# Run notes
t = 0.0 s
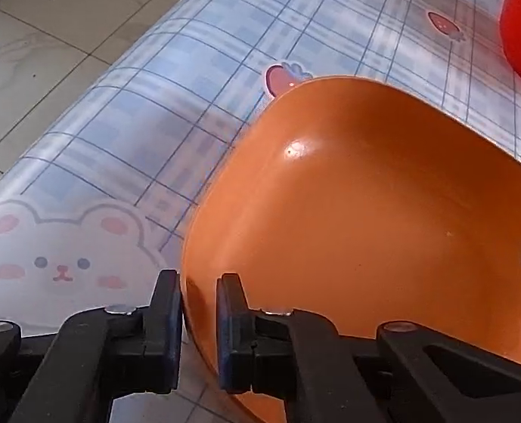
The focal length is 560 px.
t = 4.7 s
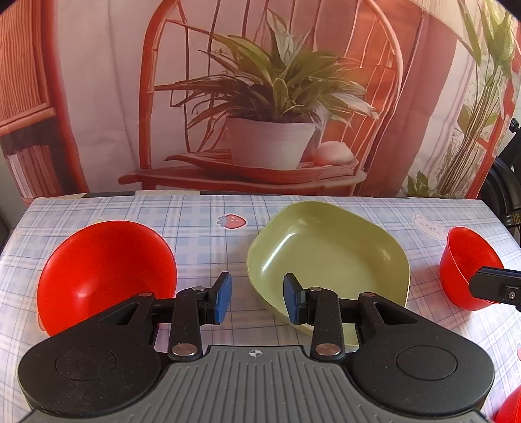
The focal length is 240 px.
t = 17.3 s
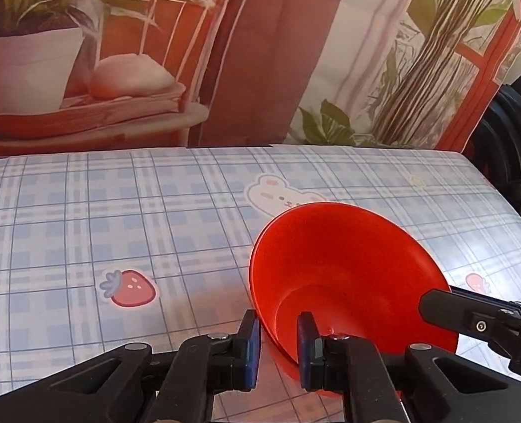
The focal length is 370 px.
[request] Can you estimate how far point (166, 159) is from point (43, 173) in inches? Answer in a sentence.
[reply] They're about 3.6 in apart.
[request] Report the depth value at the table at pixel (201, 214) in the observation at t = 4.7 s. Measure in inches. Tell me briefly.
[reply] Around 10.2 in.
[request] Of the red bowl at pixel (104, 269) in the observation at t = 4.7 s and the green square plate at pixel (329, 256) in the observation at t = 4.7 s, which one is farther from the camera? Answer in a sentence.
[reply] The green square plate is the more distant one.
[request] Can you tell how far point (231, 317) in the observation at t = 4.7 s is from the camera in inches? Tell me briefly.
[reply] Somewhere near 6.9 in.
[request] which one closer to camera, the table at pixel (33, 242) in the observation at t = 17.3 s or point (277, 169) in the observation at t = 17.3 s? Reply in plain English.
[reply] The table at pixel (33, 242) in the observation at t = 17.3 s, I think.
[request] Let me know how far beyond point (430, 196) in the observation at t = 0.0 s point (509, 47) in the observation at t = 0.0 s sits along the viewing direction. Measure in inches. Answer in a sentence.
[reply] Point (509, 47) in the observation at t = 0.0 s is 4.5 in farther back.
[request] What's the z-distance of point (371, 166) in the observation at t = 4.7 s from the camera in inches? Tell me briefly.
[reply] Close to 16.1 in.
